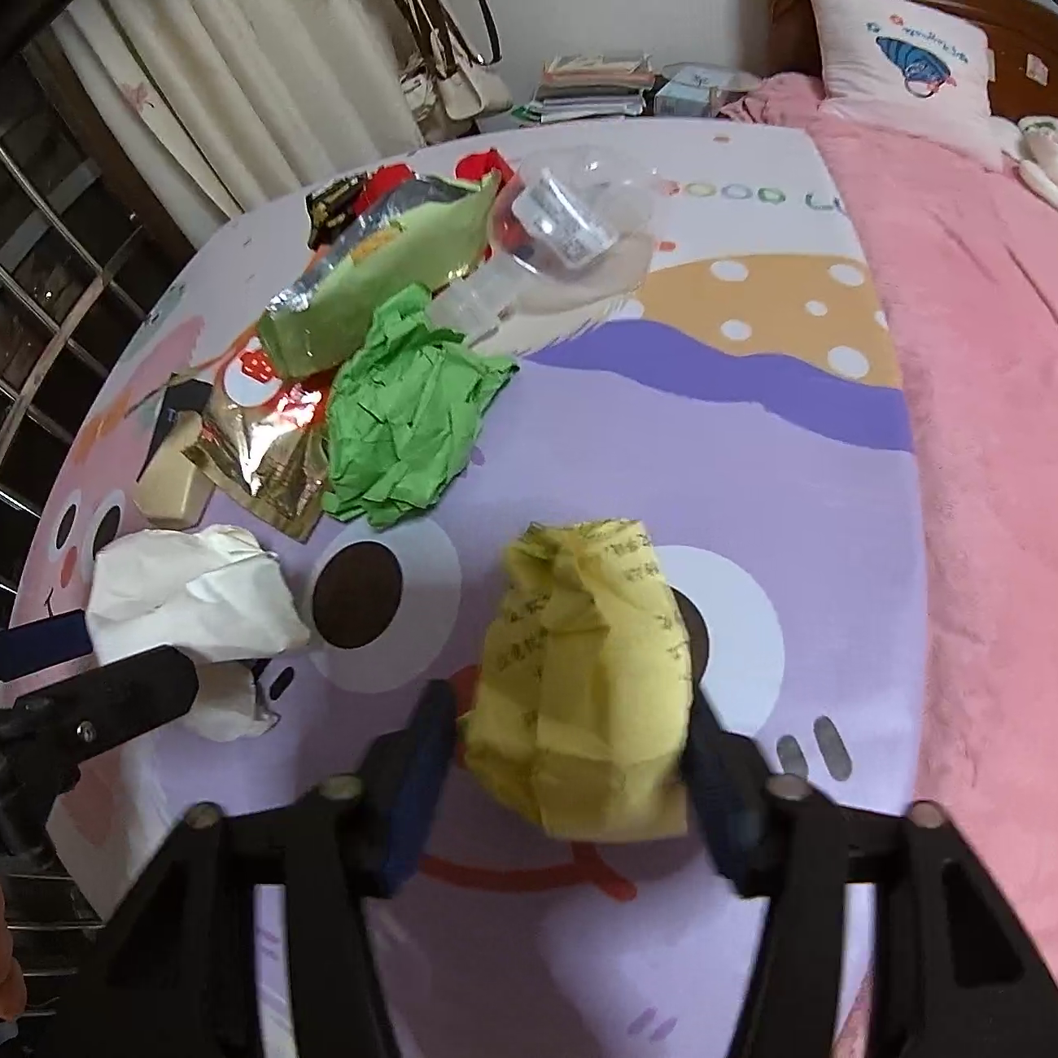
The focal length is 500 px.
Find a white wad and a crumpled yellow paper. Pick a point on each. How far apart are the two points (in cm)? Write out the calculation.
White wad: at (188, 595), depth ~ 11.1 cm
Crumpled yellow paper: at (587, 676), depth ~ 9.6 cm
Gap in the image plane ~ 11.1 cm
Depth gap = 11.1 - 9.6 = 1.5 cm
Straight-line distance = sqrt(gap in the image plane**2 + depth gap**2) = sqrt(11.1**2 + 1.5**2) = 11.2 cm
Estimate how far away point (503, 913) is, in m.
0.12
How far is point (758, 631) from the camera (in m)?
0.14
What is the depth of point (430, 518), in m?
0.17
